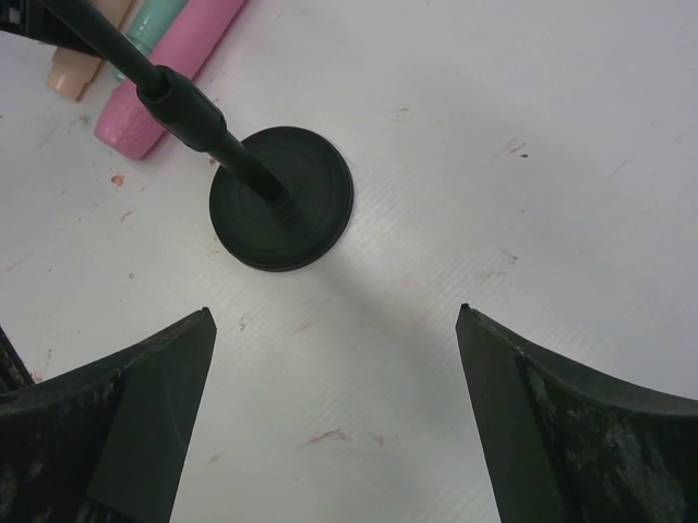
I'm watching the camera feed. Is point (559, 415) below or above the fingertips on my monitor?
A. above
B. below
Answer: B
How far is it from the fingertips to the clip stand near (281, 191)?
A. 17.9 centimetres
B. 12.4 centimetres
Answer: A
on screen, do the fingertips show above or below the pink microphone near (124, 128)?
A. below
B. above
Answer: A
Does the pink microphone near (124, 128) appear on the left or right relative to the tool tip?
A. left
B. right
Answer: A
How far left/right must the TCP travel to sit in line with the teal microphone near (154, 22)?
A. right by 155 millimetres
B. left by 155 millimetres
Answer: B
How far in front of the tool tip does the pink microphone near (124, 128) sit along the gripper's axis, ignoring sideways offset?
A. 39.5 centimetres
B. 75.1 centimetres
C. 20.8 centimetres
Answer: C
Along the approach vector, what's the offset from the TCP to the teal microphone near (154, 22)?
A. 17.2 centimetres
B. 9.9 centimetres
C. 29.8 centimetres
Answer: C
